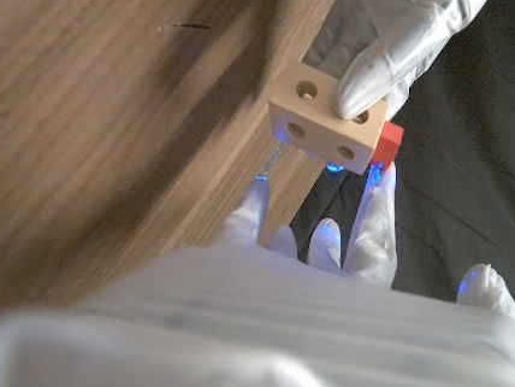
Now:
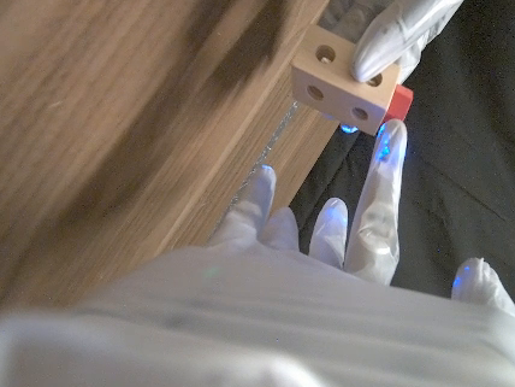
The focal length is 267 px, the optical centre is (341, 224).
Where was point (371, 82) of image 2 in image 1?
[357, 119]
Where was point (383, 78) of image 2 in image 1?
[370, 115]
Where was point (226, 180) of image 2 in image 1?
[210, 218]
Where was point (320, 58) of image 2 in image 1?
[301, 94]
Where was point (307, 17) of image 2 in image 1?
[295, 54]
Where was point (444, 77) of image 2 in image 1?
[433, 110]
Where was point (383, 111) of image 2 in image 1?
[370, 149]
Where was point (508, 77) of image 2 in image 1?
[494, 109]
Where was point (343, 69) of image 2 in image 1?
[326, 105]
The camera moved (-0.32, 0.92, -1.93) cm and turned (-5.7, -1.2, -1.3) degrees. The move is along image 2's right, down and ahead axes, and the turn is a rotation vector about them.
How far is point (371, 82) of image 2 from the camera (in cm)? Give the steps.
In image 1: (357, 119)
Lens distortion: small, but non-square pixels can throw off triangulation
Depth by eye ~ 16.2 cm
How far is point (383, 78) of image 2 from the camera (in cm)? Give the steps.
In image 1: (370, 115)
Lens distortion: small, but non-square pixels can throw off triangulation
Depth by eye ~ 15.9 cm
